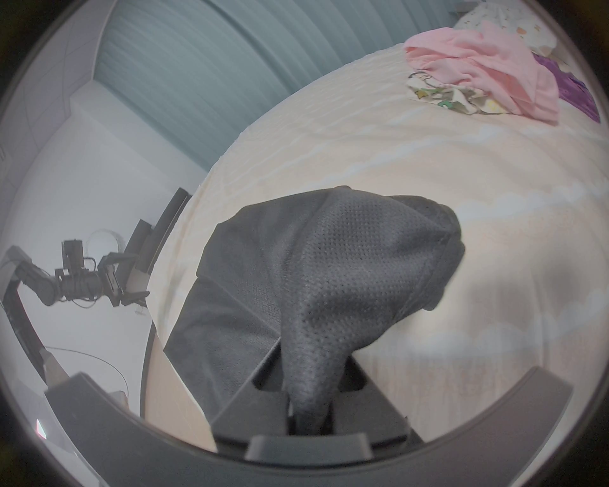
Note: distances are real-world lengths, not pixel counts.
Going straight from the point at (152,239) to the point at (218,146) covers one hundred thirty-nine centimetres.
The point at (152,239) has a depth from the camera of one hundred fifty-four centimetres.
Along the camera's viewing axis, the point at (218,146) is one hundred seventy-three centimetres out.
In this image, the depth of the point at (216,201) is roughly forty-two centimetres.
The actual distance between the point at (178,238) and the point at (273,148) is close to fifty centimetres.
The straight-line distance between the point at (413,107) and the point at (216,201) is forty-eight centimetres.
